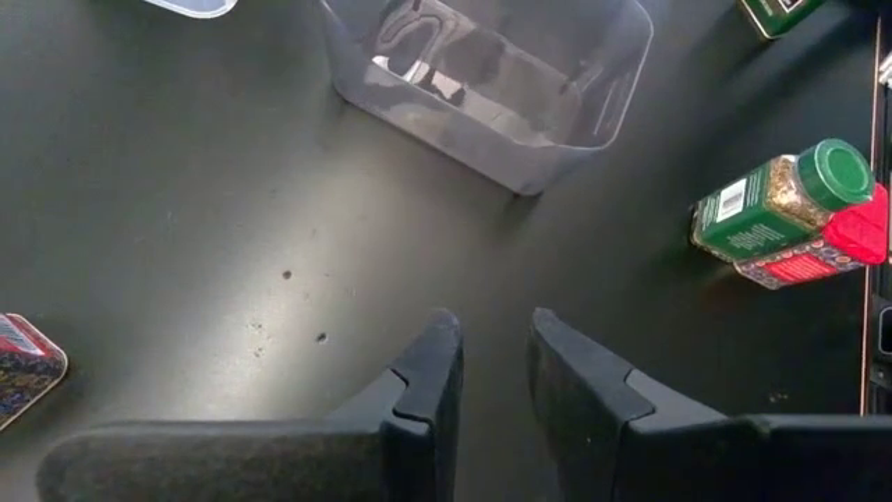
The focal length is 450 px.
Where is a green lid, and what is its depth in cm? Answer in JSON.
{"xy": [831, 165], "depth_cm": 27.9}
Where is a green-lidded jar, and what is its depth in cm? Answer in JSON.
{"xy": [770, 211], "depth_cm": 30.6}
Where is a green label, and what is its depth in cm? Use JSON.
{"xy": [742, 230], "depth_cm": 33.4}
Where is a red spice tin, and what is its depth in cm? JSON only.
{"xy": [846, 248], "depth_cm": 30.1}
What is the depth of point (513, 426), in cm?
30.2
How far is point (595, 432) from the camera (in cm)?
6.5
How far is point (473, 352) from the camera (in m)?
0.309
